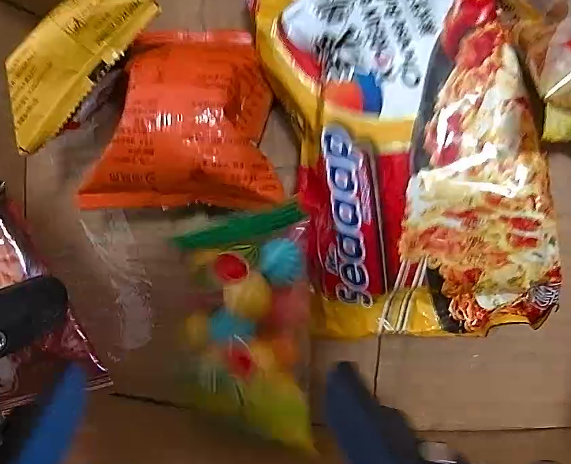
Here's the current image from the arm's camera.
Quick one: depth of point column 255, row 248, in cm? 16.2cm
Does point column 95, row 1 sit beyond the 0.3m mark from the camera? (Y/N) N
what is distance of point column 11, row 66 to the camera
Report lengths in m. 0.142m
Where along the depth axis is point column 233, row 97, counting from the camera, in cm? 15.4cm
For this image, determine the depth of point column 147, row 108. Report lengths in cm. 15.0cm
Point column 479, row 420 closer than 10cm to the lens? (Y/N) N
